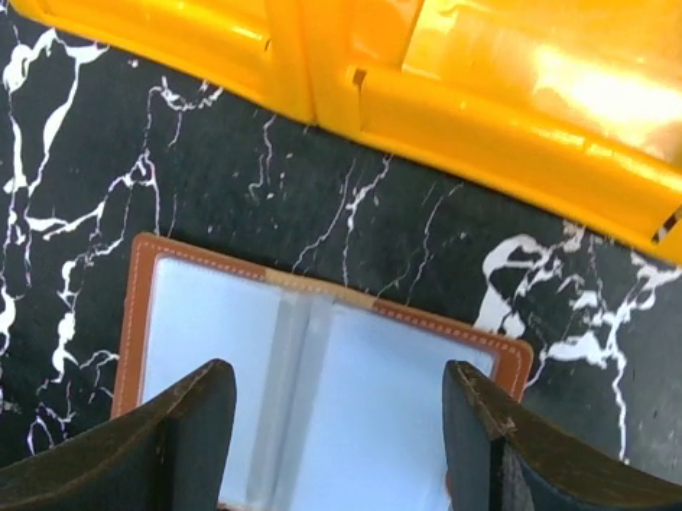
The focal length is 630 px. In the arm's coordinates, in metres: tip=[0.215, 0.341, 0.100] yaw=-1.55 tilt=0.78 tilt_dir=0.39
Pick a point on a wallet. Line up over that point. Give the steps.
Wallet: pixel (337, 355)
Where the gripper would land: (412, 320)
Gap right in the picture ≈ -0.027 m
Gap up in the picture ≈ -0.013 m
Picture right, in the arm's axes = (cos(yaw), sin(yaw)) = (cos(-1.55), sin(-1.55)) = (0.021, -1.000)
Picture up, in the arm's axes = (-sin(yaw), cos(yaw)) = (1.000, 0.021)
Move = gap right × picture right + gap up × picture up = -0.027 × (0.021, -1.000) + (-0.013) × (1.000, 0.021) = (-0.014, 0.027) m
Goal = tip + move = (0.215, 0.341) + (-0.014, 0.027) = (0.201, 0.368) m
Length of the move = √((-0.014)² + 0.027²) = 0.030 m
Lined up before the move (within 0.02 m)? 0.030 ≥ 0.02, so no
